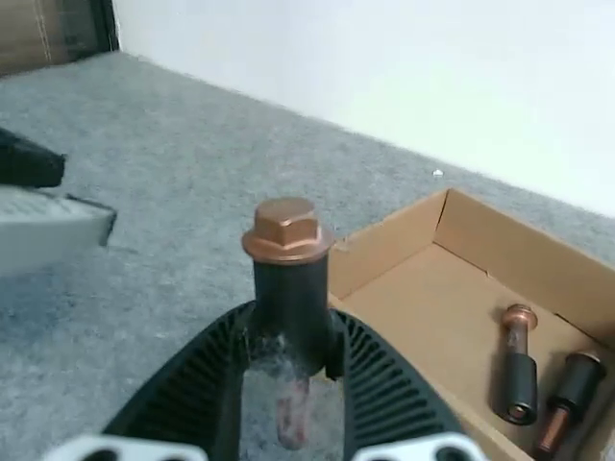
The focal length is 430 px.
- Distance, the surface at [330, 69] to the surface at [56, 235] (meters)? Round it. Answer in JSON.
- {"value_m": 0.43}
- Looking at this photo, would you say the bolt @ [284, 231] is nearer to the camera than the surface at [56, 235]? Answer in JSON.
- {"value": true}
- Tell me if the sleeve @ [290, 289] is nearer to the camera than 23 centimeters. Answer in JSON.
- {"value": true}
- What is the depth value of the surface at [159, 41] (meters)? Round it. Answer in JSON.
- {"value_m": 0.64}
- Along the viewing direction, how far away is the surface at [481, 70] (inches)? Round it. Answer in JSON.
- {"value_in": 16}
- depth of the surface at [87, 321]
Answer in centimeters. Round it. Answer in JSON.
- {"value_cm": 26}
